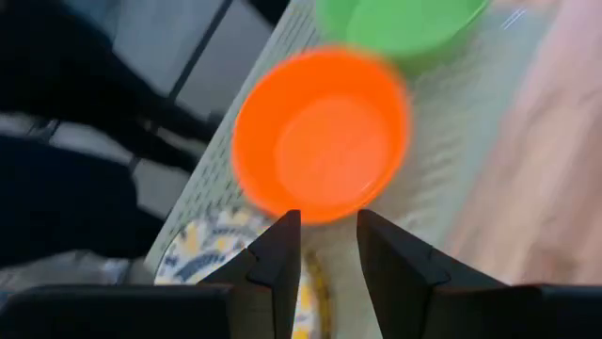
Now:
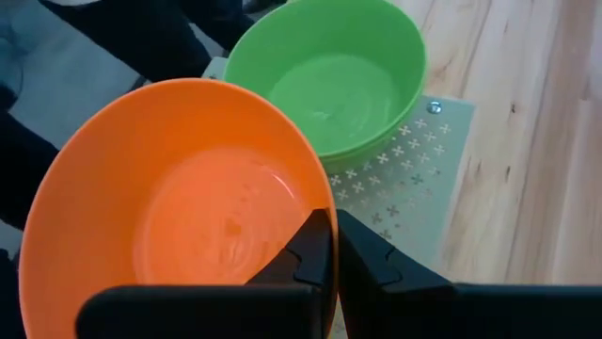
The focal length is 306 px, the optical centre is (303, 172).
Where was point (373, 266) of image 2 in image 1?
on the gripper
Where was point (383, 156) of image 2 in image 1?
[453, 65]
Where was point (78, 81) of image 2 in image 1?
[159, 23]
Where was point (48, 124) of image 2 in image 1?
[137, 65]
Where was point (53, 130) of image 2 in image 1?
[141, 70]
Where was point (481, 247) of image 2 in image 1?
[541, 168]
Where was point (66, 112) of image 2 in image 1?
[150, 53]
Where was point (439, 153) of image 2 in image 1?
[508, 62]
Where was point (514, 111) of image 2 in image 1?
out of view
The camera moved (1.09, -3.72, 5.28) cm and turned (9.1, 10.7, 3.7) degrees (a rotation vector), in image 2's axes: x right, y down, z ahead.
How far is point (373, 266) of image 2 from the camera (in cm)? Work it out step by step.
Same point in image 1: it moves with the camera, so can't triangulate
Depth ~ 6.6 cm
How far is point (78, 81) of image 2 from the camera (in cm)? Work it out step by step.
Same point in image 1: (159, 23)
Lens distortion: small
Without the rotation = (159, 23) rotated by (-9.1, -10.7, -3.7) degrees = (85, 78)
Parallax in x = 85 - 78 = 7 px, too small to triangulate
Depth ~ 174.4 cm
